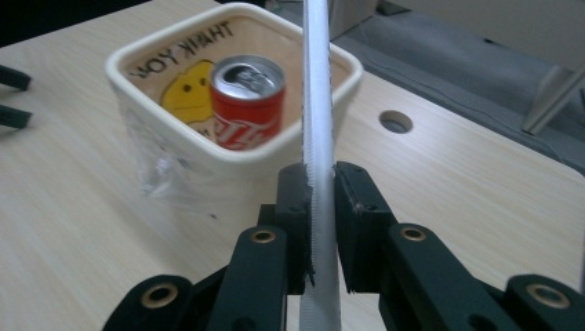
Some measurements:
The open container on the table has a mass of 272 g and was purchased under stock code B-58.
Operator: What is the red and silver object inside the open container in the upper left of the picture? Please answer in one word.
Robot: Can
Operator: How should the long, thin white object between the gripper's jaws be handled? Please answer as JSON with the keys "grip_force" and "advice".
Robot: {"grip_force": "light", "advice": "Hold it gently and move slowly to avoid bending or tearing it."}
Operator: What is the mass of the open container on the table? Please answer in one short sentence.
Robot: The open container has a mass of 272 g.
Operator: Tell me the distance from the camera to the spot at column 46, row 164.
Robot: 13.1 inches
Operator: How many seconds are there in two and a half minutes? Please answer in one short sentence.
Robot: There are 150 seconds in two and a half minutes.
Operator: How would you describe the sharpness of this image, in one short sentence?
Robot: The image is somewhat soft and grainy, with slight blur.
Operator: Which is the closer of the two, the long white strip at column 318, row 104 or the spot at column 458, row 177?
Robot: The long white strip at column 318, row 104
